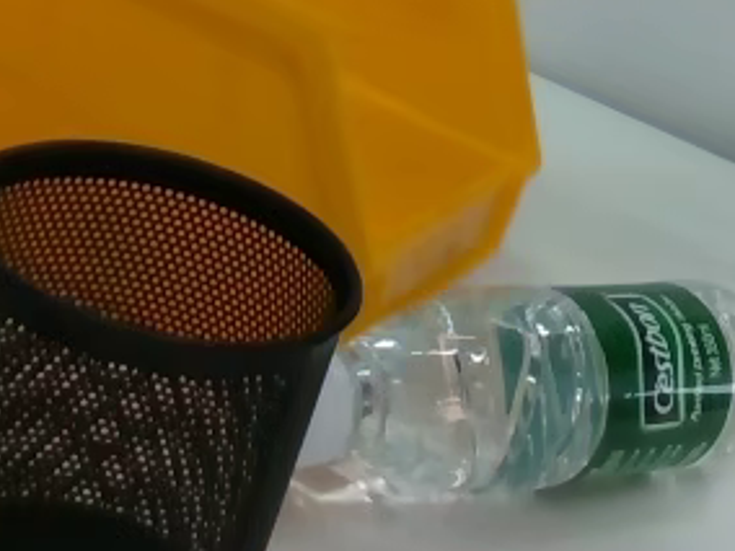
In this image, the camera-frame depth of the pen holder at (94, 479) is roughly 31.0 centimeters.
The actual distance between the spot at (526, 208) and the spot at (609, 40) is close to 21.1 centimeters.
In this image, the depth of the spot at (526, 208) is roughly 67.6 centimeters.
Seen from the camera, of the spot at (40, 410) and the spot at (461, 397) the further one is the spot at (461, 397).
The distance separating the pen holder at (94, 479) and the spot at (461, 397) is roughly 14.7 centimeters.
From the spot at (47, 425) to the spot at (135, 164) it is 7.2 centimeters.
